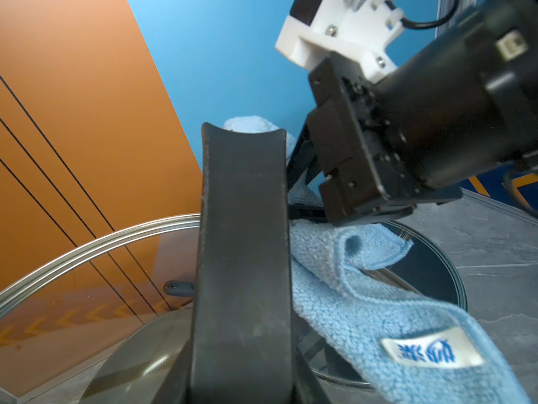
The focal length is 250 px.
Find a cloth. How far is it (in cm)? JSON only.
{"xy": [373, 311], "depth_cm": 12.7}
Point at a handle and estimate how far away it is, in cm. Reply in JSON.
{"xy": [179, 289], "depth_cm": 47.7}
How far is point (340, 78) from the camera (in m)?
0.102
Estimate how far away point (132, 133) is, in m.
0.427
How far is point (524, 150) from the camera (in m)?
0.087
